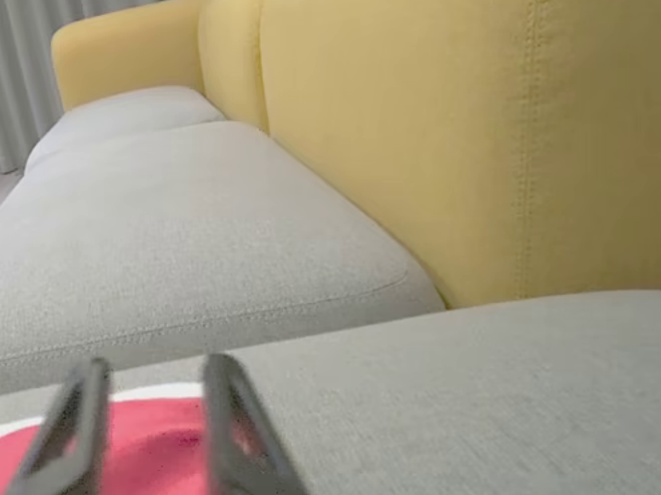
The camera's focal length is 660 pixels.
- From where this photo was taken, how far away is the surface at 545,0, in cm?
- The surface at 545,0 sits about 55.2 cm away.
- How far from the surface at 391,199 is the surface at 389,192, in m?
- That's roughly 0.011 m.
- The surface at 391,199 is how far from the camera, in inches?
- Its depth is about 31.5 in.
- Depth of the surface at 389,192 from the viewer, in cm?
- That's 80.8 cm.
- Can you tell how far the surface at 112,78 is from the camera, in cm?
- Maybe 261.7 cm.
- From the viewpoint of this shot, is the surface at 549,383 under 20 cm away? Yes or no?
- No
